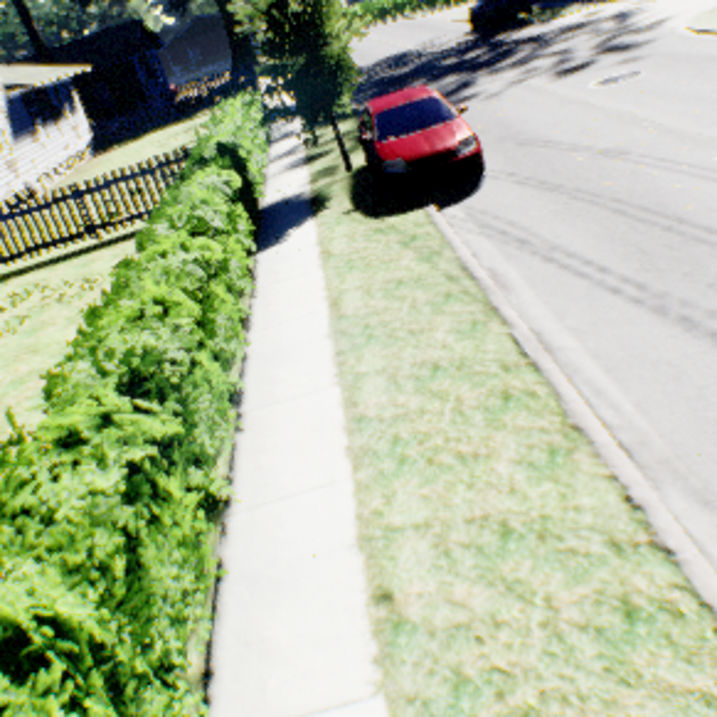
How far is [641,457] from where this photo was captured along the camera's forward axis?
645cm

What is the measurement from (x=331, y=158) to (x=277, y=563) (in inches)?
592

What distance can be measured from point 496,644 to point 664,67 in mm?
16659

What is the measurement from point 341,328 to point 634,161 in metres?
6.05

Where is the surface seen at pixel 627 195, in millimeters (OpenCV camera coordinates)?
(3838, -2408, 11409)

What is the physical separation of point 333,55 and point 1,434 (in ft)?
34.2

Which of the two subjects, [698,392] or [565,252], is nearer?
[698,392]

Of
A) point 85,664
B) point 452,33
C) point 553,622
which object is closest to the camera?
point 85,664

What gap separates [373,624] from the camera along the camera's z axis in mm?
5593

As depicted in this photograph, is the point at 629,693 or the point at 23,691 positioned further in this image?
the point at 629,693

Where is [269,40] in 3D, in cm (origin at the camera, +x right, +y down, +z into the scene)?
(-196, -705, 1639)

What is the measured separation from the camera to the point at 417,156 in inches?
542

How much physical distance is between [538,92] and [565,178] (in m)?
8.04

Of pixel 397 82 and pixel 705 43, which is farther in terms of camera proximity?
pixel 397 82

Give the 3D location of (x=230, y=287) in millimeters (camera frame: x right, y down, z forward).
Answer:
(-1849, -1075, 11158)

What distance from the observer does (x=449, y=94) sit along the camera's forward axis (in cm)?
2370

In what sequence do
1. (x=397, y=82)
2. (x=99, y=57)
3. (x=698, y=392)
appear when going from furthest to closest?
(x=99, y=57) > (x=397, y=82) > (x=698, y=392)

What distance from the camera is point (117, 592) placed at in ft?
16.0

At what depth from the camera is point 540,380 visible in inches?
299

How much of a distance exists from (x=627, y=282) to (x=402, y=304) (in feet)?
8.74

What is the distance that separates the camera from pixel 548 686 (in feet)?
15.8

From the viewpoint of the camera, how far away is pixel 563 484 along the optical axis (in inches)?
246

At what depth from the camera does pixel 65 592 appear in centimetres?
406
